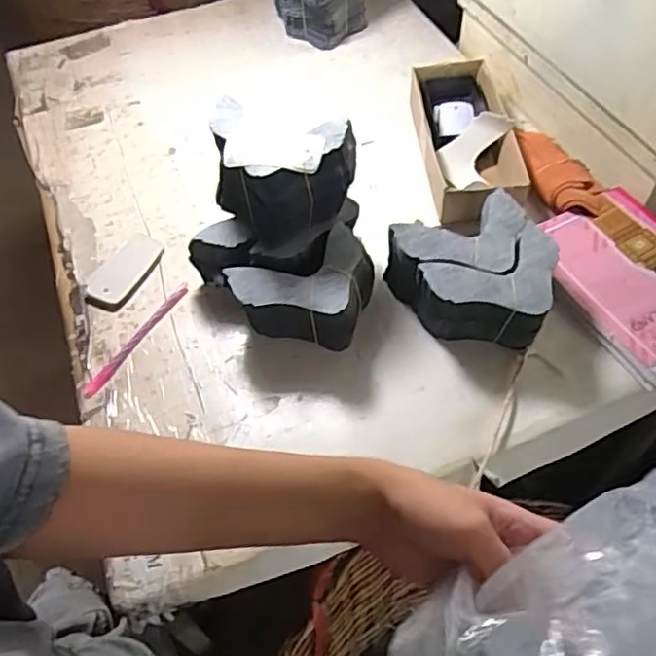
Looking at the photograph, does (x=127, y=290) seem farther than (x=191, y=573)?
Yes

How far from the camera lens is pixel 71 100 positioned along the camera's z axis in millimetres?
1079

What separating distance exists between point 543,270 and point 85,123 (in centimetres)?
79.1

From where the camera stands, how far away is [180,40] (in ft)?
3.879

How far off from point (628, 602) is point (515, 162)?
28.31 inches

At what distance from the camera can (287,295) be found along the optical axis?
2.245 ft

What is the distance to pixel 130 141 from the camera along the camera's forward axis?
1.022 metres

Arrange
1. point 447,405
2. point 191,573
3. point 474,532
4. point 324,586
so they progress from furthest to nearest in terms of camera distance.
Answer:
point 324,586 > point 447,405 > point 191,573 > point 474,532

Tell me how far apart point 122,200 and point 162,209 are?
63 mm

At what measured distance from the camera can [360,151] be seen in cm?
93.7

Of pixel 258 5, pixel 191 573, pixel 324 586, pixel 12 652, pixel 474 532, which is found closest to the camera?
pixel 12 652

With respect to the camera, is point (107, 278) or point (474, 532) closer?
point (474, 532)

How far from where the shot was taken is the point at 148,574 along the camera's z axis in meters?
0.596

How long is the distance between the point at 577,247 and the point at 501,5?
1.384ft

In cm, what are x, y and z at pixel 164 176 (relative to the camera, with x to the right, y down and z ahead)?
(-25.3, -23.3, 97.1)

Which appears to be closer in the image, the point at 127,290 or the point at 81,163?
the point at 127,290

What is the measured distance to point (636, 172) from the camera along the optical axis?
2.644ft

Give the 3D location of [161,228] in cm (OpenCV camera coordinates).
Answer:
(-23.1, -13.8, 87.3)

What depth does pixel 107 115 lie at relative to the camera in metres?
1.053

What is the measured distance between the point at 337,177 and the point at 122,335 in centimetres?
32.4

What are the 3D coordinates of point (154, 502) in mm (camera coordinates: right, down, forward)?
(-105, 105, 380)

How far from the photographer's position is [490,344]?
736 millimetres

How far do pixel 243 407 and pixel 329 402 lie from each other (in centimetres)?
9.7
